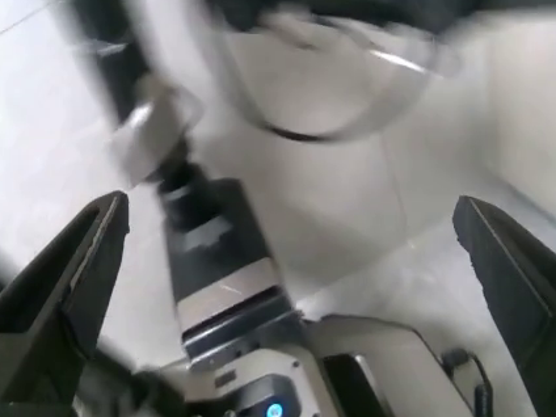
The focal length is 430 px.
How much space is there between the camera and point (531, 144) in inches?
32.15

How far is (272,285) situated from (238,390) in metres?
0.125

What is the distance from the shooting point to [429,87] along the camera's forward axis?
0.832 meters

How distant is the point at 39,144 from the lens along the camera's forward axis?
62.1 cm

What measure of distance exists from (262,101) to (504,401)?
0.677 m

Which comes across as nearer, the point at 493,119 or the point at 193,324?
the point at 193,324

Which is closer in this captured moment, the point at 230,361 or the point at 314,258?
the point at 230,361

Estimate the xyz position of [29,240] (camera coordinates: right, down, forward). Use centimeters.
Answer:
(-41.3, 5.3, 69.6)

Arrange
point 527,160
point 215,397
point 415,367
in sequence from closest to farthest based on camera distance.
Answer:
point 215,397, point 415,367, point 527,160

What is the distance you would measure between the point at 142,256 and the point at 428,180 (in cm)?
63.8

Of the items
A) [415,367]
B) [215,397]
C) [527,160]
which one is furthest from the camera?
[527,160]

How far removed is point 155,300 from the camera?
867 millimetres

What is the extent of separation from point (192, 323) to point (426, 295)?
60.7 centimetres

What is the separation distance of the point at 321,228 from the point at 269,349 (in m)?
0.524

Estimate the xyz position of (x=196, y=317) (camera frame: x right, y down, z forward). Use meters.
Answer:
(-0.100, 0.134, 0.519)

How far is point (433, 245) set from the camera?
3.350ft

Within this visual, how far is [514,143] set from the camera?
87.0 centimetres

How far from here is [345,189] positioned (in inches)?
36.28

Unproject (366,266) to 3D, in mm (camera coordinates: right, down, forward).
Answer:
(215, 142, 1051)

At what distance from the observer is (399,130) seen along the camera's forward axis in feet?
2.864

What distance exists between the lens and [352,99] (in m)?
0.801

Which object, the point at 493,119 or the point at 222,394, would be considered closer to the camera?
the point at 222,394

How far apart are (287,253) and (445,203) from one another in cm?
39.6
